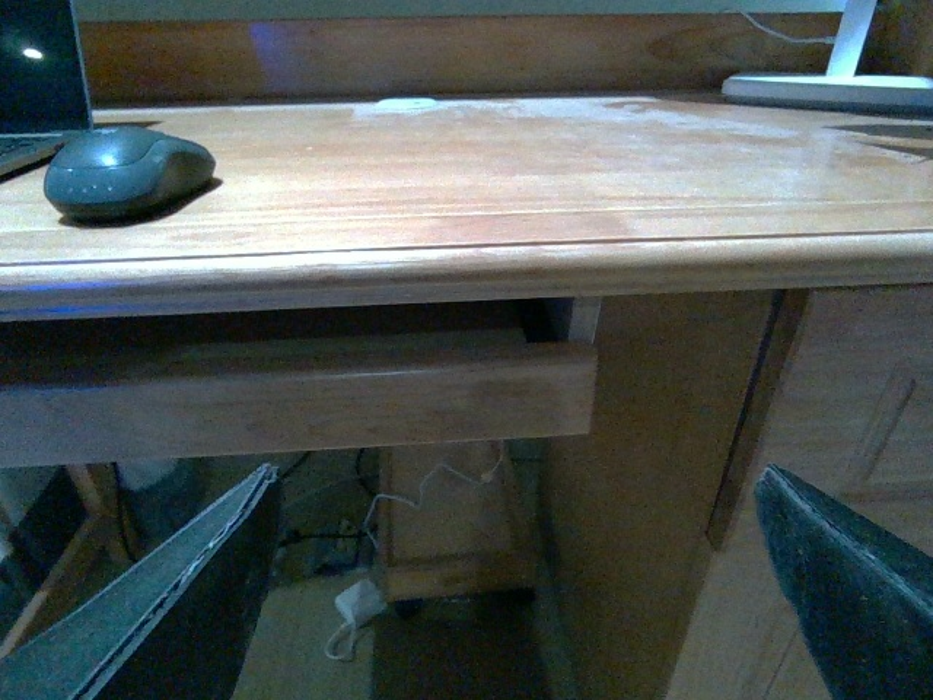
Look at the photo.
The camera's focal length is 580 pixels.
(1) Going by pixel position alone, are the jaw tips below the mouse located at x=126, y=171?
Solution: yes
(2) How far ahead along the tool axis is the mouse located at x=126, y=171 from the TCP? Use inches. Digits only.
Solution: 8.1
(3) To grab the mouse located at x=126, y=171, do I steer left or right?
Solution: left
